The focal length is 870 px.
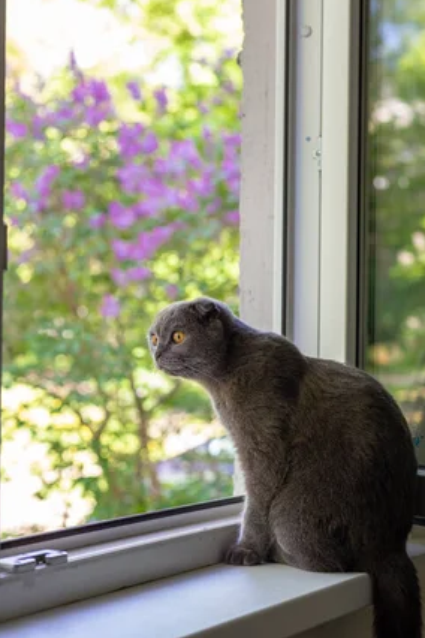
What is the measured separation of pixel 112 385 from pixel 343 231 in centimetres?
102

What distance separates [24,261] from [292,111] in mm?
1012

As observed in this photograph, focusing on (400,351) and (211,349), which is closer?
(211,349)

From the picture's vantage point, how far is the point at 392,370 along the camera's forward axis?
1428mm

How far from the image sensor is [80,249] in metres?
2.28

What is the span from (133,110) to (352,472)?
1.51 m

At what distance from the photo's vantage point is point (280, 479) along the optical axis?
45.7 inches

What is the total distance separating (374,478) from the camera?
1144 millimetres

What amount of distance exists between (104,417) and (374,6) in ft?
4.09

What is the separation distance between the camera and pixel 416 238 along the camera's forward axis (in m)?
1.41

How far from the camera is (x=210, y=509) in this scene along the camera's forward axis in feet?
4.33

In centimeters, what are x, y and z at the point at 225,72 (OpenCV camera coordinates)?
(4, -70, 248)

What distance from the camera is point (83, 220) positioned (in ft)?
7.49

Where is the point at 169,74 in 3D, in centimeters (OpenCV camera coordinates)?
(-12, -69, 244)

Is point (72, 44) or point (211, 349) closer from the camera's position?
point (211, 349)

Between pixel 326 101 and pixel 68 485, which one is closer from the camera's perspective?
pixel 326 101

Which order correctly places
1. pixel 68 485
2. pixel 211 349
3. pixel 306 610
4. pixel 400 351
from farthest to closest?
1. pixel 68 485
2. pixel 400 351
3. pixel 211 349
4. pixel 306 610

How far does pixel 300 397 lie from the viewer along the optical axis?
1.18m

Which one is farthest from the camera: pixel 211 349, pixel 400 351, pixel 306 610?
pixel 400 351

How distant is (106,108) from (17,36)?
0.29m

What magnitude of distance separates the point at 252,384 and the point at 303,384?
0.24 feet

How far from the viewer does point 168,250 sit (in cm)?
237

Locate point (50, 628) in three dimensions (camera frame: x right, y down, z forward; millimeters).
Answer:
(-171, 326, 906)
